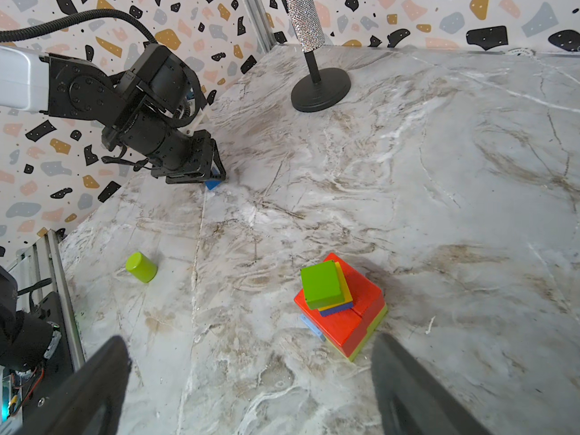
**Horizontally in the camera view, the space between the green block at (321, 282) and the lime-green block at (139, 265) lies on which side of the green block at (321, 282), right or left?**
Left.

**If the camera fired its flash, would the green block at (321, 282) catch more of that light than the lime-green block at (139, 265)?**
Yes.

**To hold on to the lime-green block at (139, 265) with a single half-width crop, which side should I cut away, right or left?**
Right.

